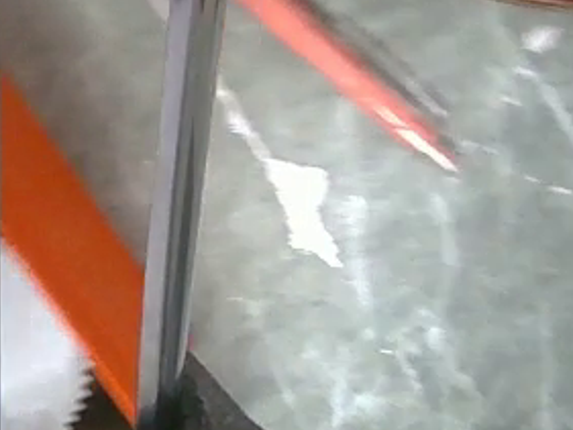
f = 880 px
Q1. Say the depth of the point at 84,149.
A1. 28 cm

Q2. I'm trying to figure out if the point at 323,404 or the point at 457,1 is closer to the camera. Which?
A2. the point at 457,1

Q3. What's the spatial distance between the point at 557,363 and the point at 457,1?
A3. 12 cm

